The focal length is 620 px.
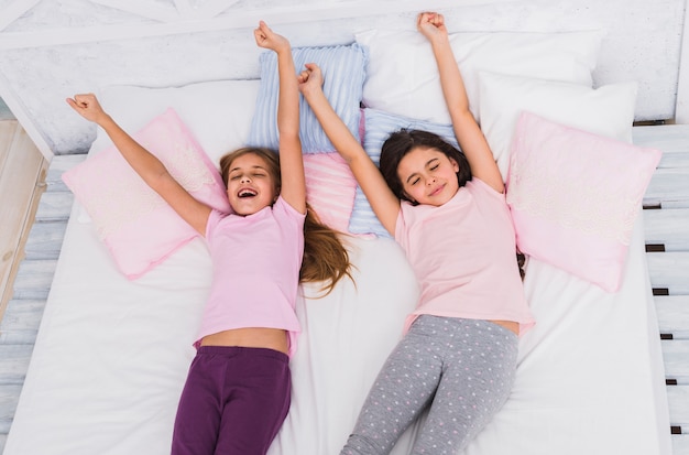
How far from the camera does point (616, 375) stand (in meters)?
1.39

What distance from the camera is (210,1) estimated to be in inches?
70.8

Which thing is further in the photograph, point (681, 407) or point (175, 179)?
point (175, 179)

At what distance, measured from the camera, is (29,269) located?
2.06 metres

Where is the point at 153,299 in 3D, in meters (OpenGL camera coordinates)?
(-0.54, -0.20, -1.74)

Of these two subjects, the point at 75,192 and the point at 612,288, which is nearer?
the point at 612,288

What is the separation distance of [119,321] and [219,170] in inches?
20.9

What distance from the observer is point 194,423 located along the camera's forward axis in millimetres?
1436

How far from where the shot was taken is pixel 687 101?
1.90 metres

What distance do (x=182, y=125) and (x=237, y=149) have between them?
184mm

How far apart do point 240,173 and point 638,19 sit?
119 centimetres

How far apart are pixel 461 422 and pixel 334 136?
32.9 inches

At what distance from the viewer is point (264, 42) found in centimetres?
168

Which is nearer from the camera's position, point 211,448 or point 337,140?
point 211,448

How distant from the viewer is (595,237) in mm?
1493

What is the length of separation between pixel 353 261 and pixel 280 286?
0.23 meters

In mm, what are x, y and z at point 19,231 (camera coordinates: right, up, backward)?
(-1241, -17, -2354)

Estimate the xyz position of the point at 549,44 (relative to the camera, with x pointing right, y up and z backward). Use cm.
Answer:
(58, 52, -175)

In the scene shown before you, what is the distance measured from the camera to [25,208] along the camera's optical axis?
2404 millimetres

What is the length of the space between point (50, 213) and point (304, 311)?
108cm

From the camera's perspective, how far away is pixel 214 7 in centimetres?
181
